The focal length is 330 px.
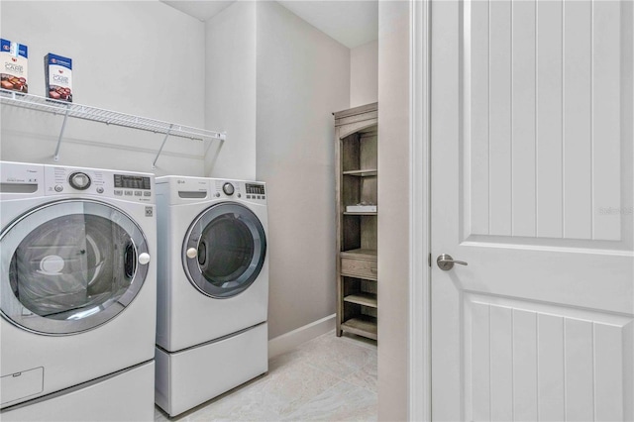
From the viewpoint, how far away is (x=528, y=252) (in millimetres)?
1088

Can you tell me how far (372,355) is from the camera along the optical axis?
2.32 meters

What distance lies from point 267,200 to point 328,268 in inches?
34.9

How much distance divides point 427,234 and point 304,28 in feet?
6.94

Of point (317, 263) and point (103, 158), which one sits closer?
point (103, 158)

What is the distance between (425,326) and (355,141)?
1.95m

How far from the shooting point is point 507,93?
1112 mm

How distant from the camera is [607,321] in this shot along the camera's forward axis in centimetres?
99

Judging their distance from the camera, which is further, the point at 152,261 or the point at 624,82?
the point at 152,261

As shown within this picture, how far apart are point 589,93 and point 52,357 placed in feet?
6.90

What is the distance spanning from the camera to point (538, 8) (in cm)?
106

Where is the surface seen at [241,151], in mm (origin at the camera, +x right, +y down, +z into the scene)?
(-538, -425, 2309)

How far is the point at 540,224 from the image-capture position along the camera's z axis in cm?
107

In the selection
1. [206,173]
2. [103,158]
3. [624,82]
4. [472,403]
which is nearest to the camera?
[624,82]

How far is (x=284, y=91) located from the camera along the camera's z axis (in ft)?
8.02

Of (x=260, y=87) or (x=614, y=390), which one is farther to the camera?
(x=260, y=87)

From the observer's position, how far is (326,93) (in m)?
2.82

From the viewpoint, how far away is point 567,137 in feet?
3.36

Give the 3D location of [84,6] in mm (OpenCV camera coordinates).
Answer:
(-1393, -1227, 1950)

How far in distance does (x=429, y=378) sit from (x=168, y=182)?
1476 mm

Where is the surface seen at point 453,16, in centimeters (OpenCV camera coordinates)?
(50, -72, 120)

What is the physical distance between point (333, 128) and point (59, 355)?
2.37 metres

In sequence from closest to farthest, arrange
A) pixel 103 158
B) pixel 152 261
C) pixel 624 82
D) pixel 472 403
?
pixel 624 82 < pixel 472 403 < pixel 152 261 < pixel 103 158
